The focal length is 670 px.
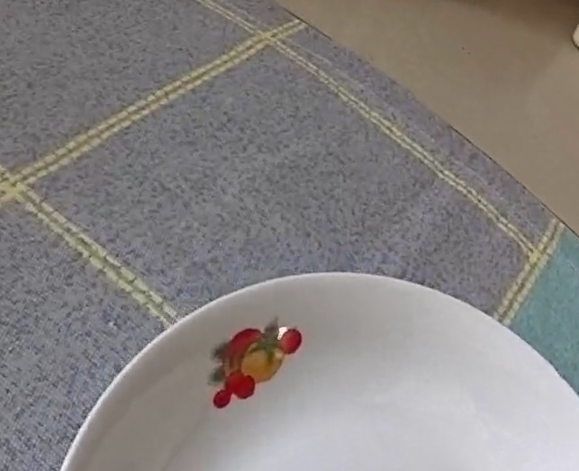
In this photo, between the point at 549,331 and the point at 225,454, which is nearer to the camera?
the point at 225,454

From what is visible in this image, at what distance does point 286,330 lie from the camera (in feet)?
0.62

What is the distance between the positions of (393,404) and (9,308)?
0.403 feet

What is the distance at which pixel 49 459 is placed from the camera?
16.6cm

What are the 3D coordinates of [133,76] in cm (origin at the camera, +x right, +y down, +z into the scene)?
(-6.3, -6.8, 27.2)

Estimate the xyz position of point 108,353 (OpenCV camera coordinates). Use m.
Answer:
(-0.054, 0.034, 0.192)

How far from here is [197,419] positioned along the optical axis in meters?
0.17

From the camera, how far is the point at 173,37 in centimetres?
29.6

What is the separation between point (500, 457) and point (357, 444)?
2.02 inches

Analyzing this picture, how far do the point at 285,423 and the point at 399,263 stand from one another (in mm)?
89

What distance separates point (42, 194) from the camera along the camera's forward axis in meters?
0.22

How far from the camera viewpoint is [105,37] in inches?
11.15

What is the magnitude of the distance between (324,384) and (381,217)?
0.301 feet

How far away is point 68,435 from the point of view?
172 mm

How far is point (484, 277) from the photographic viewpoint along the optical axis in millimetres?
270

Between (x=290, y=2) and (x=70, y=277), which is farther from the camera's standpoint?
(x=290, y=2)

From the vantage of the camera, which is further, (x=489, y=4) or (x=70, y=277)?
(x=489, y=4)

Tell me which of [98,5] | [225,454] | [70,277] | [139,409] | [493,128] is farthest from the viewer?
[493,128]

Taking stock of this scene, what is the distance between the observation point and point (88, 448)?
0.14 m

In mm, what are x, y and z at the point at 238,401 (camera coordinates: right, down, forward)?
(-14, 46, 184)

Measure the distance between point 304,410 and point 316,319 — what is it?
0.03 meters

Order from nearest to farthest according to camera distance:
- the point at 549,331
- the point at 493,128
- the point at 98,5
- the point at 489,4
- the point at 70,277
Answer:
the point at 70,277, the point at 549,331, the point at 98,5, the point at 493,128, the point at 489,4

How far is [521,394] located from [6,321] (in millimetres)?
165
